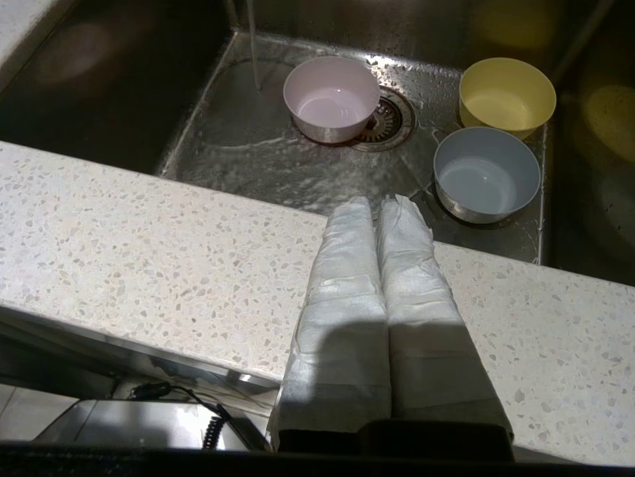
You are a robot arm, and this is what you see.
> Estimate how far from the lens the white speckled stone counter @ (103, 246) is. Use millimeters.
257
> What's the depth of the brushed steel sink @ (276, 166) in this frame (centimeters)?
54.2
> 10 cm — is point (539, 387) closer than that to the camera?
nope
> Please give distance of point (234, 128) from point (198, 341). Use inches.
15.8
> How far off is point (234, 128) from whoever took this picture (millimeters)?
573
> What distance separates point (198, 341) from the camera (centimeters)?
23.0
